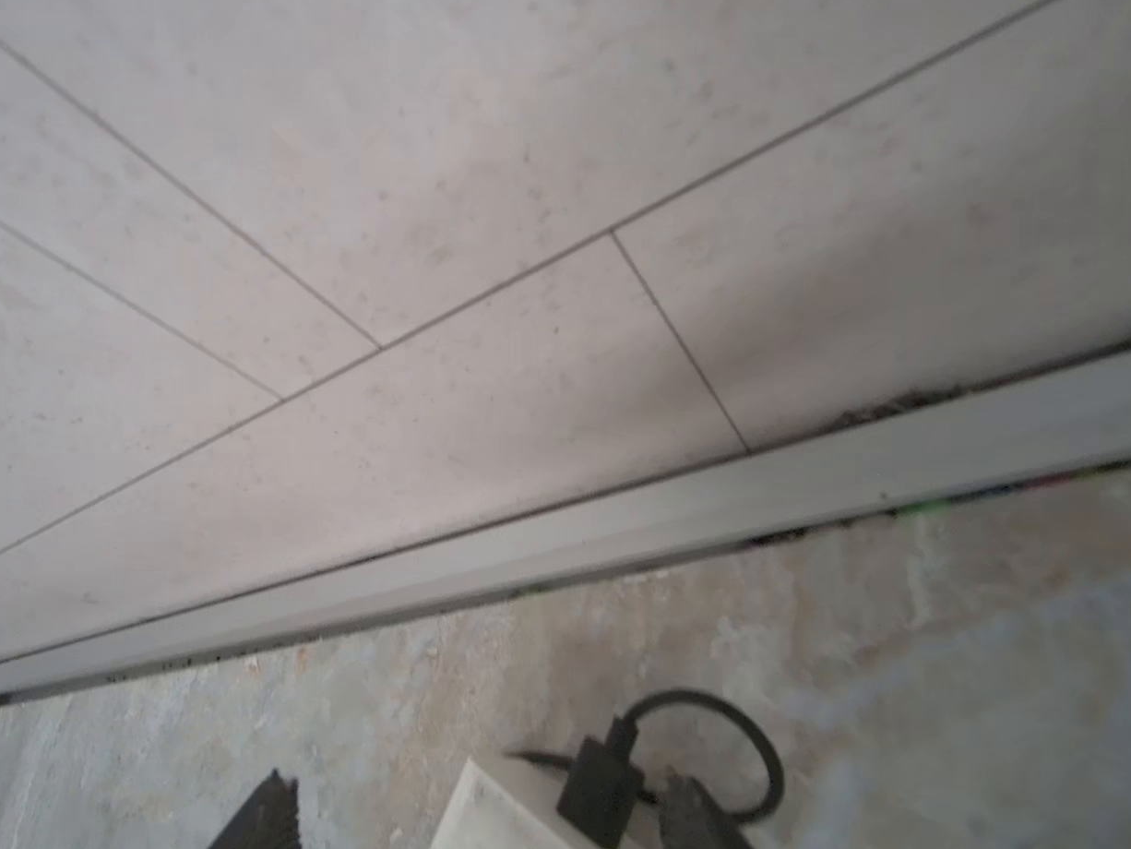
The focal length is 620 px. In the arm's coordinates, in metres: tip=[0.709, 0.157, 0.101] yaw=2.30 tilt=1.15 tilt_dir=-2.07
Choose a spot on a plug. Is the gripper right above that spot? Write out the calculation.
Plug: pixel (601, 794)
Where the gripper would land: (622, 831)
Offset right in the image ≈ -0.003 m
Offset up in the image ≈ 0.007 m
Image right, in the arm's axes = (cos(yaw), sin(yaw)) = (cos(2.30), sin(2.30)) = (-0.666, 0.746)
Image up, in the arm's axes = (-sin(yaw), cos(yaw)) = (-0.746, -0.666)
Move = offset right · image right + offset up · image up = -0.003 · (-0.666, 0.746) + 0.007 · (-0.746, -0.666) = (-0.003, -0.007) m
Target = tip + move = (0.709, 0.157) + (-0.003, -0.007) = (0.706, 0.150) m
Distance to move = √((-0.003)² + (-0.007)²) = 0.008 m
Lined up (within 0.02 m)? 0.008 < 0.02, so yes
